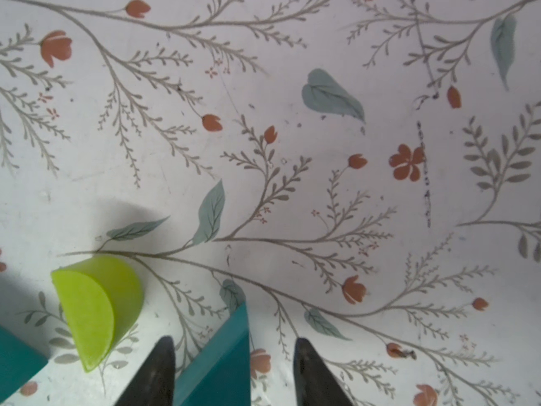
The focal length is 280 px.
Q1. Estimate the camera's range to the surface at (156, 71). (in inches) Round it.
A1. 5 inches

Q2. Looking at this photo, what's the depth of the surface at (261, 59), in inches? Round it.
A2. 5 inches

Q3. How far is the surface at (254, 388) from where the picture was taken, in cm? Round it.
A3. 13 centimeters

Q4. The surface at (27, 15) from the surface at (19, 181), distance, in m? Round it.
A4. 0.07 meters

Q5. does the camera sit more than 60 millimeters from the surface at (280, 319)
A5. yep

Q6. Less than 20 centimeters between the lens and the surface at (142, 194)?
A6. yep

